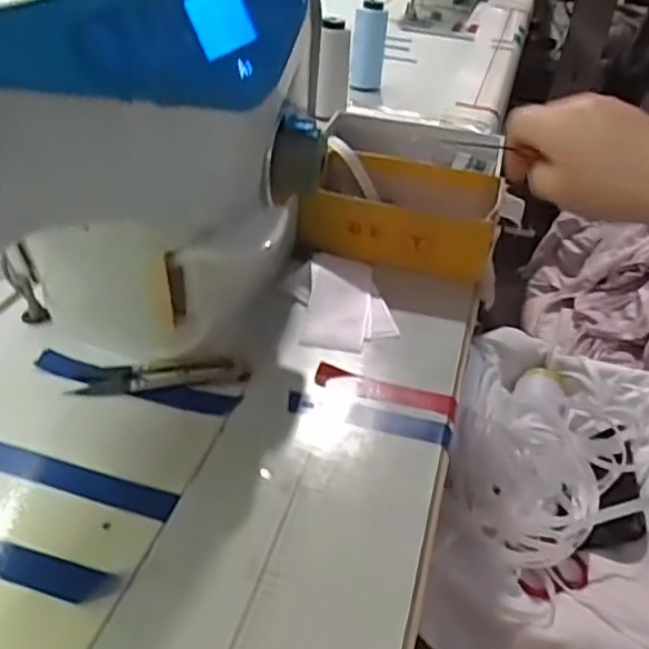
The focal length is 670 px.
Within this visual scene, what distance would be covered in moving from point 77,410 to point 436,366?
0.216 meters

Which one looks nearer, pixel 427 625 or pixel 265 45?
pixel 265 45

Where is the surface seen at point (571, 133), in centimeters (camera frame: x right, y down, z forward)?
(14.4, -11.1, 38.9)

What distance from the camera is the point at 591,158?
0.388 metres

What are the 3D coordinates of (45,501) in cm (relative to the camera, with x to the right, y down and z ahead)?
(-13.5, 8.5, 32.2)

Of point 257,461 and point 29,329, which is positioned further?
point 29,329

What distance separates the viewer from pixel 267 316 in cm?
45.2

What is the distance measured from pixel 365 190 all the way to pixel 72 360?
0.267m

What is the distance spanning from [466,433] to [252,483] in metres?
0.369

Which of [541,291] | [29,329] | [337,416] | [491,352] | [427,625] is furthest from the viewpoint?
[541,291]

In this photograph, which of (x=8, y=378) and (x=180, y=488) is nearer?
(x=180, y=488)

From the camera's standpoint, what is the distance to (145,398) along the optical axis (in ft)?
1.245

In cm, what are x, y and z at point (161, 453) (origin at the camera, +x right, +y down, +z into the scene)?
(-8.5, 6.7, 34.7)

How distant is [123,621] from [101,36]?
23.0 cm

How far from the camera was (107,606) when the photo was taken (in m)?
0.281

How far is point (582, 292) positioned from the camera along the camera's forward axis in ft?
4.576

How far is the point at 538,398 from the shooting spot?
71.5 centimetres

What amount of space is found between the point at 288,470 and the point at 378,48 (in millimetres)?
709

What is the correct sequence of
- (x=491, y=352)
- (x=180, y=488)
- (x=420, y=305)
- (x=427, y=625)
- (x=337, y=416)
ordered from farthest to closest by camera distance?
(x=491, y=352) → (x=427, y=625) → (x=420, y=305) → (x=337, y=416) → (x=180, y=488)

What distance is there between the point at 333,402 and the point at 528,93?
2.103 m

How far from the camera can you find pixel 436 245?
0.484 meters

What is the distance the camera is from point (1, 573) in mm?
290

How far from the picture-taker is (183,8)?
0.285 meters
